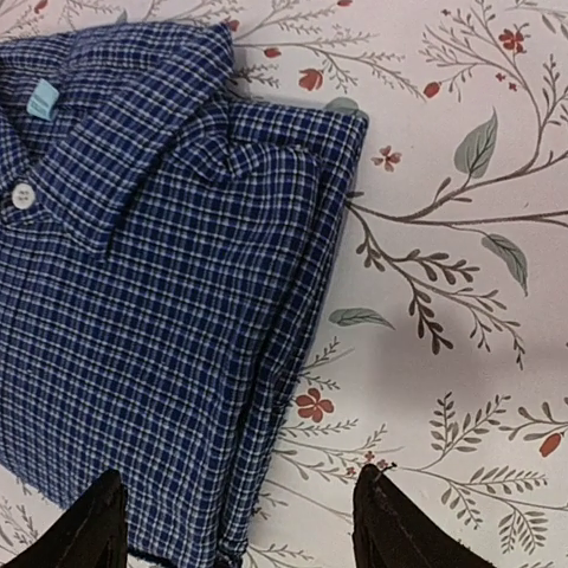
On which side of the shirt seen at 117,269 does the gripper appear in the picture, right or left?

right

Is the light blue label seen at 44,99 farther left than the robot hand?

yes

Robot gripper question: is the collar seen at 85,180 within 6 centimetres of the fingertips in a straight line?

no

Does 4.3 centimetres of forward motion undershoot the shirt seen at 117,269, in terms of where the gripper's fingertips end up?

yes

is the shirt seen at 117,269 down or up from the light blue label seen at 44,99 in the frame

down

